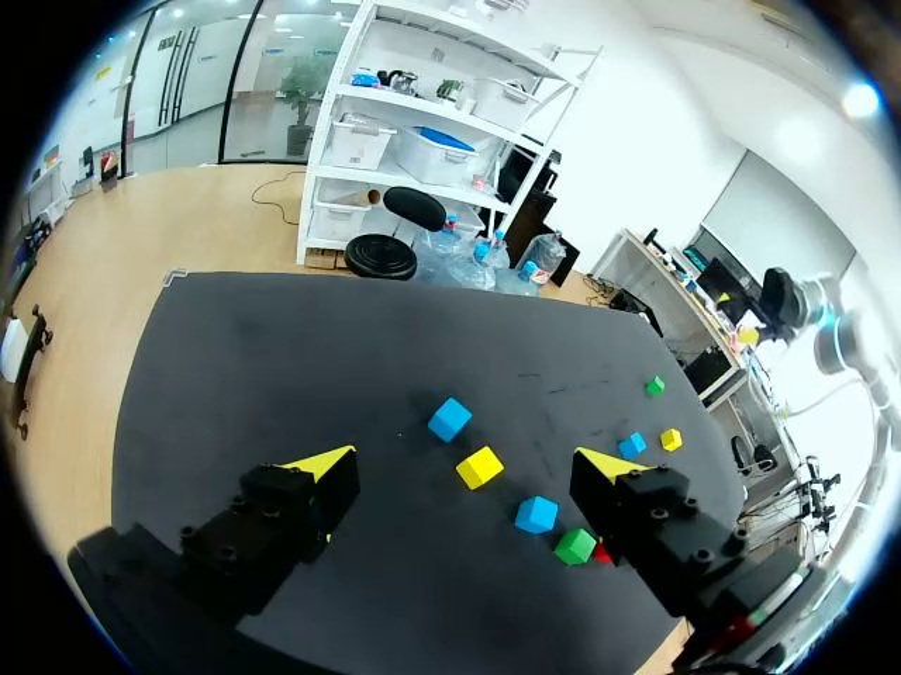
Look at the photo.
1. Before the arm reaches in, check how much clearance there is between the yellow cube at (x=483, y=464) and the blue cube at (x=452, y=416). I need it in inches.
1.1 inches.
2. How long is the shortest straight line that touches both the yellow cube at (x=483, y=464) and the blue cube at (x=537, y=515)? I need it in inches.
1.8 inches.
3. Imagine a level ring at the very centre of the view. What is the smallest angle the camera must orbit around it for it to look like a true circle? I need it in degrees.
48°.
